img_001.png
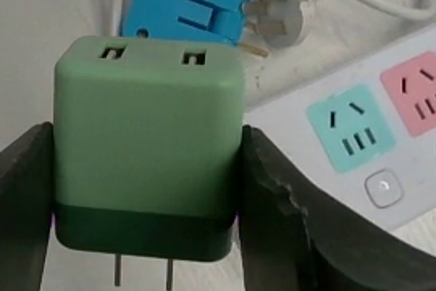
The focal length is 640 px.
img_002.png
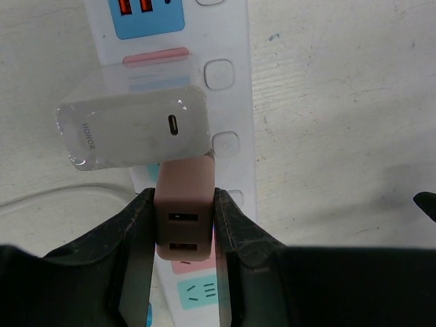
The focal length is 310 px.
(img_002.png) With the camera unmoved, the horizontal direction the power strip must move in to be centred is right.
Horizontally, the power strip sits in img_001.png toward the right.
